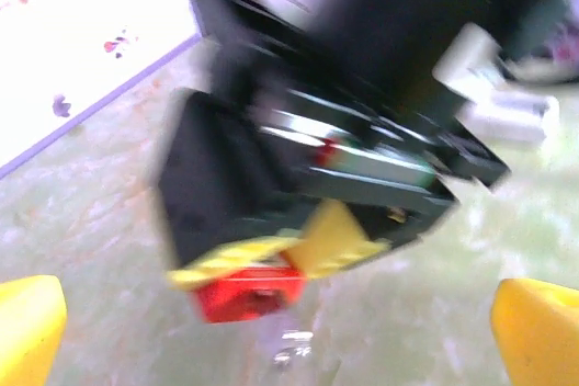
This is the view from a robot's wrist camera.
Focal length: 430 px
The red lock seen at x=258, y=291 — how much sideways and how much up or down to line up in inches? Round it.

It needs 0 inches to the left and 2 inches down.

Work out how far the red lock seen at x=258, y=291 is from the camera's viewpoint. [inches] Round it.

Its depth is about 6 inches.

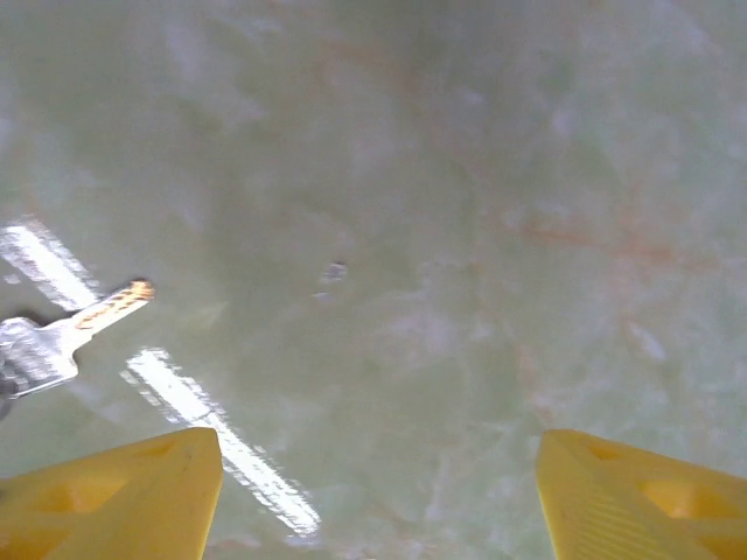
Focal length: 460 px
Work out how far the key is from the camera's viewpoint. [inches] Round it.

Its depth is about 5 inches.

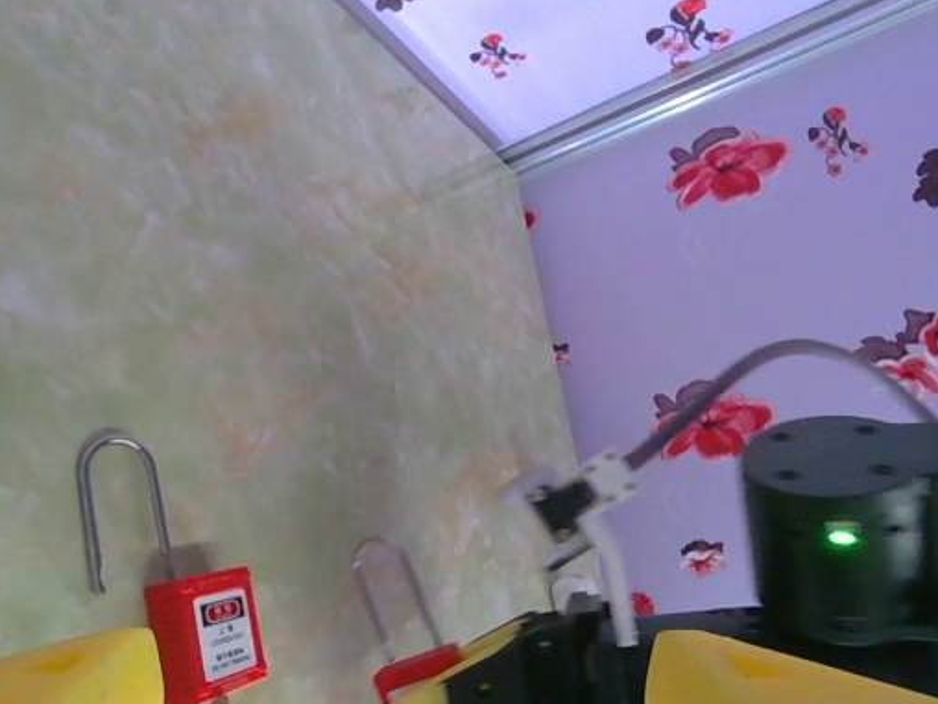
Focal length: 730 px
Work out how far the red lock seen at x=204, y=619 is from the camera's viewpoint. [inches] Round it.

Its depth is about 11 inches.

